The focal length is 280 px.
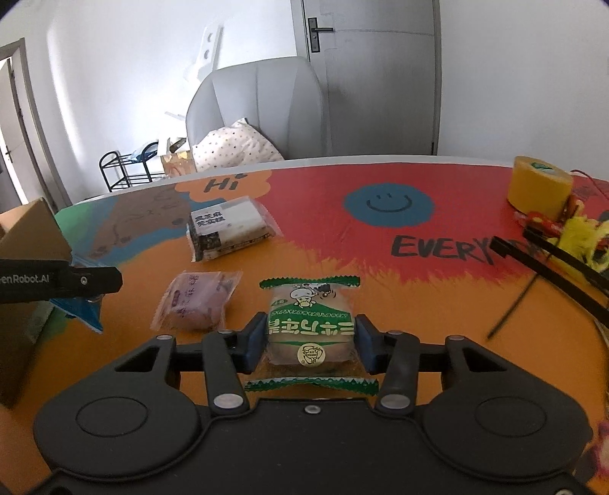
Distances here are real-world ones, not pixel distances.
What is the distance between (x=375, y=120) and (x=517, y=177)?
1.660 meters

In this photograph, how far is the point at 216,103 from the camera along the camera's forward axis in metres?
0.861

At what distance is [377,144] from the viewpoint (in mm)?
1821

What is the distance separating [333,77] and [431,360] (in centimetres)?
185.4

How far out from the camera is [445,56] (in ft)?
4.194

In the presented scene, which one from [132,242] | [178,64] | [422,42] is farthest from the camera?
[178,64]

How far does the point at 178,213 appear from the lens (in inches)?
13.11

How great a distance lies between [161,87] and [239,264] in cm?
207.4

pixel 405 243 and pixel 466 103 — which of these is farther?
pixel 466 103

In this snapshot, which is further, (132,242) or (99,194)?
(99,194)

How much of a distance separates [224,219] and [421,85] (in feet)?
5.923

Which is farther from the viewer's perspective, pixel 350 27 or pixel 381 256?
pixel 350 27

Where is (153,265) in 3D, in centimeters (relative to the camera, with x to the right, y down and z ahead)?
(-16.0, 1.4, 25.6)

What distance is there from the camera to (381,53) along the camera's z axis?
4.634ft

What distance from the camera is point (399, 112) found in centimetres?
165.4

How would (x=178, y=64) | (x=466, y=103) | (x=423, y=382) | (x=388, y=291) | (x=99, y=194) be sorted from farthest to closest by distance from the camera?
(x=99, y=194)
(x=178, y=64)
(x=466, y=103)
(x=388, y=291)
(x=423, y=382)

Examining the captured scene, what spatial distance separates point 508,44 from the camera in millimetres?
662

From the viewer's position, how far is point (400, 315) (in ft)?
0.609

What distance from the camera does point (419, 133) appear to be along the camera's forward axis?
172.3 cm

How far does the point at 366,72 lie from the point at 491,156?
96.0 centimetres

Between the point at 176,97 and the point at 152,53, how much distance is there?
16.87 inches

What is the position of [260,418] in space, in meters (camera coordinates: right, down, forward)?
(-0.011, 0.035, 0.052)

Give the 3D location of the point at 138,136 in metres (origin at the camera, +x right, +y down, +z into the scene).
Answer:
(-1.399, -0.925, 1.837)
